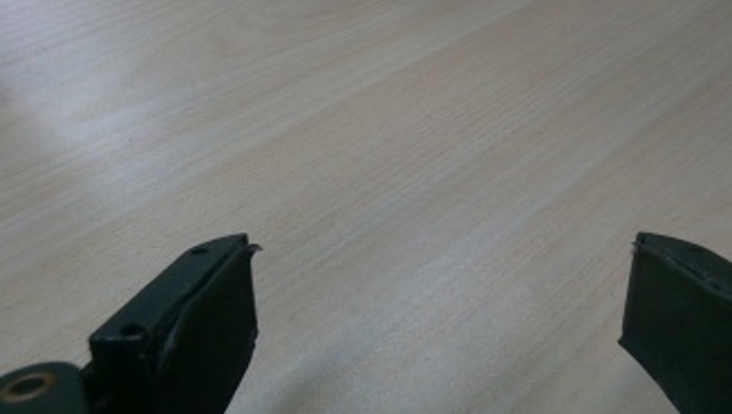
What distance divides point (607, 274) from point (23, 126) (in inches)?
7.92

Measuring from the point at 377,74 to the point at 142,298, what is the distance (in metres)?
0.141

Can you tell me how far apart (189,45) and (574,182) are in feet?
0.532

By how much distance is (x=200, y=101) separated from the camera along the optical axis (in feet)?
0.612

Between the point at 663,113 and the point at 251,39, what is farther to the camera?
the point at 251,39

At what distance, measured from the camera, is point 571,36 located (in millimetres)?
203

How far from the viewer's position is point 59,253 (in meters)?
0.146

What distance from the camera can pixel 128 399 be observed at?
2.53 inches

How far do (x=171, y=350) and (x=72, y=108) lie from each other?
15.4cm

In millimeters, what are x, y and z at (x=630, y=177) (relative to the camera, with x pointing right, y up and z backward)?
(87, 10, -154)

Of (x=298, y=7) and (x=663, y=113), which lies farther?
(x=298, y=7)

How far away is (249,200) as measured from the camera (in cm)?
15.5

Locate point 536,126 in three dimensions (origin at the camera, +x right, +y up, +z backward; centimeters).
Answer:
(6.1, 2.9, -17.0)

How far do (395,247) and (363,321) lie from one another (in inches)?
0.97

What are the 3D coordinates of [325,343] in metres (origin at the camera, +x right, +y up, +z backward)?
(-0.010, -0.035, -0.124)

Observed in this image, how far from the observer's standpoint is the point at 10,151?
17.4 centimetres

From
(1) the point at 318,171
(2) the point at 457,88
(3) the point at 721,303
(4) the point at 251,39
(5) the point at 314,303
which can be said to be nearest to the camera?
(3) the point at 721,303

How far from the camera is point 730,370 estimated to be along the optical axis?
0.067 m

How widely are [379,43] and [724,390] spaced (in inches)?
6.86

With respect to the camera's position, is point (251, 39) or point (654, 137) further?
point (251, 39)

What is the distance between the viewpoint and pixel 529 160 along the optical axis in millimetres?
160

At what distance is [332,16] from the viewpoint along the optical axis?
0.720 feet

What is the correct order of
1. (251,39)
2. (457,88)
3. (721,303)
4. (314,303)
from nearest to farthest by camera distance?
(721,303)
(314,303)
(457,88)
(251,39)
